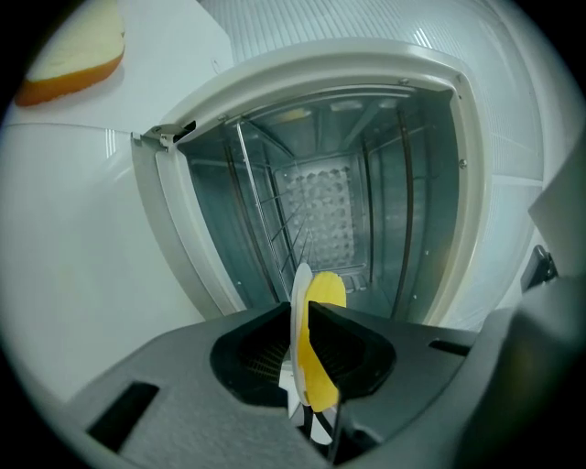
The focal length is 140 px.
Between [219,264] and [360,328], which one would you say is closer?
[360,328]

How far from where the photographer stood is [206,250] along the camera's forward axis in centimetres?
11.3

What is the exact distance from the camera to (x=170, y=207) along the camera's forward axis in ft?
0.309

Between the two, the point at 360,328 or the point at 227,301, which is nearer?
the point at 360,328

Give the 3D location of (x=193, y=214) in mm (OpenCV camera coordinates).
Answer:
(-89, -17, 102)

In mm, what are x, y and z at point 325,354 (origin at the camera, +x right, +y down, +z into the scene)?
(19, 80, 74)

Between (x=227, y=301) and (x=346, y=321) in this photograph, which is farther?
(x=227, y=301)

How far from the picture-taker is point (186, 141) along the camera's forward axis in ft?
0.273

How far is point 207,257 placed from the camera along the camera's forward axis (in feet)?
0.375

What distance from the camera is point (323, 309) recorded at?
8.3 cm

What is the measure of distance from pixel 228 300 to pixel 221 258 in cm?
4.8

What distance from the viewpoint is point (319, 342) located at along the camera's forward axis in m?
0.082

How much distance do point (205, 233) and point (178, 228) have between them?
2.7cm

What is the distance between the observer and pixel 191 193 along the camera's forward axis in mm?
98

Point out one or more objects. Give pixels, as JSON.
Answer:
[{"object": "plate", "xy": [298, 287]}, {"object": "bread", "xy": [70, 49]}, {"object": "food", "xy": [314, 377]}]

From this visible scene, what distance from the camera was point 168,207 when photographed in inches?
3.70

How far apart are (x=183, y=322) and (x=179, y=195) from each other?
0.395 ft

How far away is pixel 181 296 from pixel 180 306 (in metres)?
0.010
